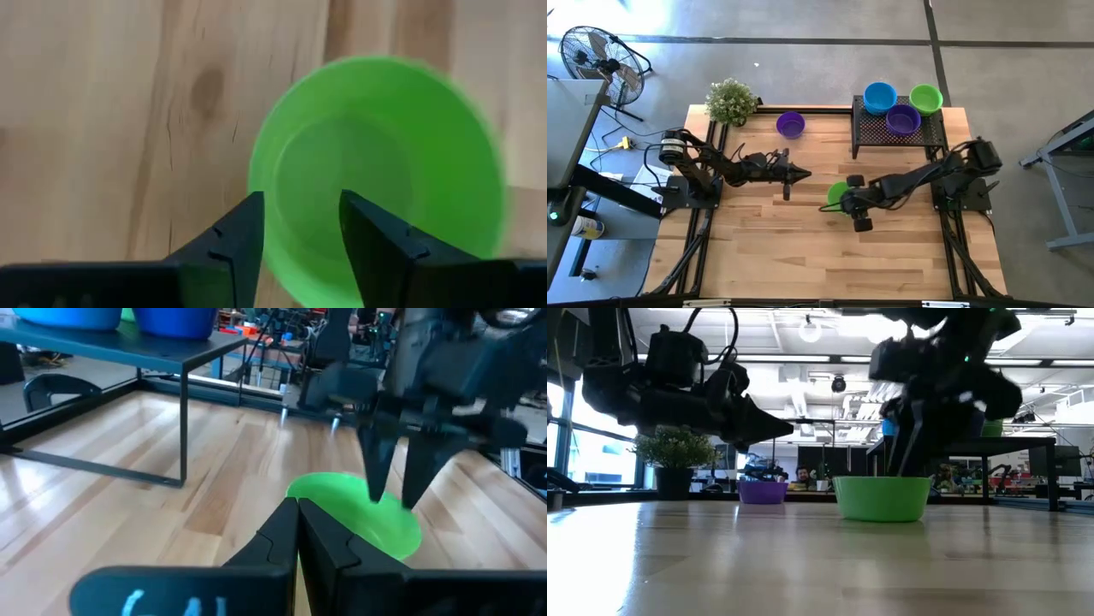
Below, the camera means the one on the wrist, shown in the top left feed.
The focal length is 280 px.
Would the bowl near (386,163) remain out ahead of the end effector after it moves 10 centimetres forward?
no
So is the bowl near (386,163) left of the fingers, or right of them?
right
